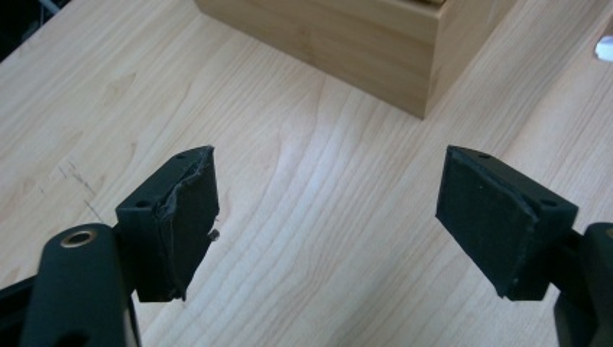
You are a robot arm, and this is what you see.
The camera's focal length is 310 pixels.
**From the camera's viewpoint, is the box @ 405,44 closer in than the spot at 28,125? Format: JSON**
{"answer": true}

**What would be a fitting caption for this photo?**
Open black gripper above a wooden table

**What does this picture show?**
Two black gripper fingers are held open above a light wood-grain surface, with part of a wooden box-like object beyond them.

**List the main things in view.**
Gripper fingers, wooden box, wooden tabletop

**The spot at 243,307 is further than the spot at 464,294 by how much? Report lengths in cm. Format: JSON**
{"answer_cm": 2.3}

